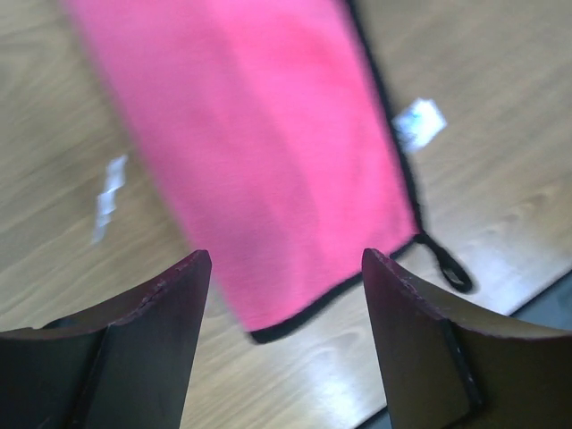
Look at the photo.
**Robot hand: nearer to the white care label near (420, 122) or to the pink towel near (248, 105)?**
Closer one's the pink towel.

